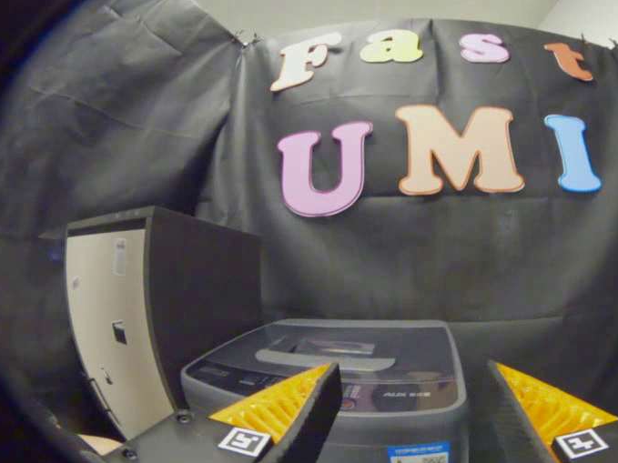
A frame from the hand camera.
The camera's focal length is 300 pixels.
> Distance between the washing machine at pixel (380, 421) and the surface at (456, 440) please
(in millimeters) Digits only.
85
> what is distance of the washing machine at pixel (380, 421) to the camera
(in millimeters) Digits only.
227
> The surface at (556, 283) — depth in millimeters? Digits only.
546
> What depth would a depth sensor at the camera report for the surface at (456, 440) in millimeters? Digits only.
203
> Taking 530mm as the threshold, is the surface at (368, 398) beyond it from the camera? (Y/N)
N
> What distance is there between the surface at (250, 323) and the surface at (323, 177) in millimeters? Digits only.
498
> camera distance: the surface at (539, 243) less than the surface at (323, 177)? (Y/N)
Y
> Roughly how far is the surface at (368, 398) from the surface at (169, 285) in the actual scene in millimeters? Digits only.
319
